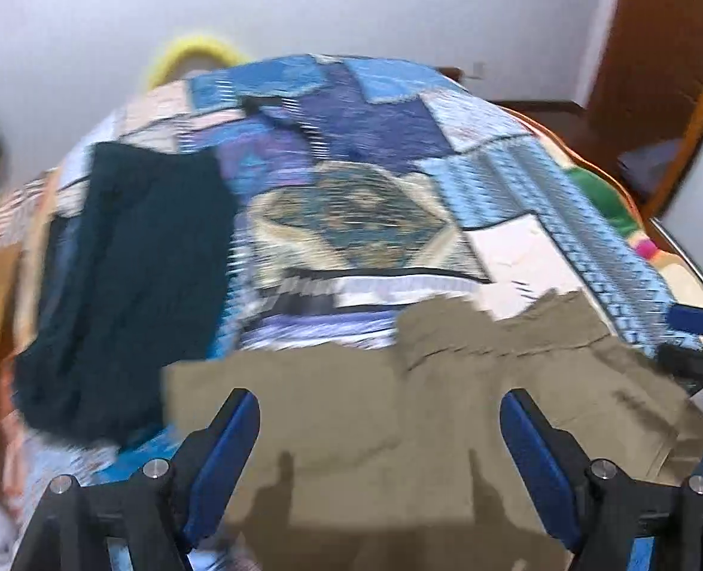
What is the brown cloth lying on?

A patchwork bedspread

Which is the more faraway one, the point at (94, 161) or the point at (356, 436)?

point at (94, 161)

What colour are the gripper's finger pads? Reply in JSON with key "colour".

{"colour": "blue"}

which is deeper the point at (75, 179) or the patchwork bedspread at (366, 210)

point at (75, 179)

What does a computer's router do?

Forwards data between networks

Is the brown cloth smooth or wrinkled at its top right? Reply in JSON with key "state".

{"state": "wrinkled"}

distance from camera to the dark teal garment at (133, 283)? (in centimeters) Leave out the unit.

31.1

